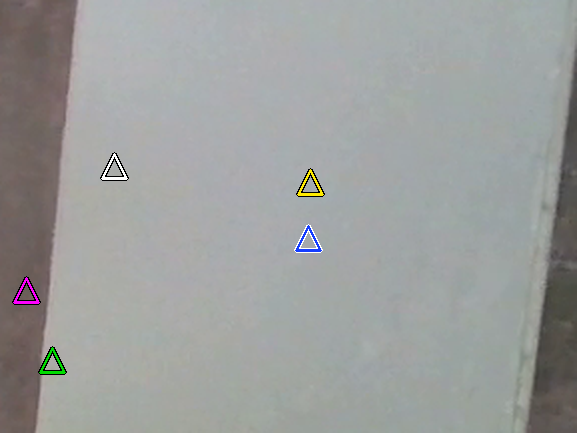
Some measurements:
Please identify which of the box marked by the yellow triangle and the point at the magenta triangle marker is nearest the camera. The closer one is the box marked by the yellow triangle.
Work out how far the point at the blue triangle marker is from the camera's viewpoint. Somewhere near 6.4 centimeters.
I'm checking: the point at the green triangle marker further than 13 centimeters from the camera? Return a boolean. False
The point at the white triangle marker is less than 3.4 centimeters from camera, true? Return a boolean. False
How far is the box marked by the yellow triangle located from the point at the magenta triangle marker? It's about 28.4 centimeters.
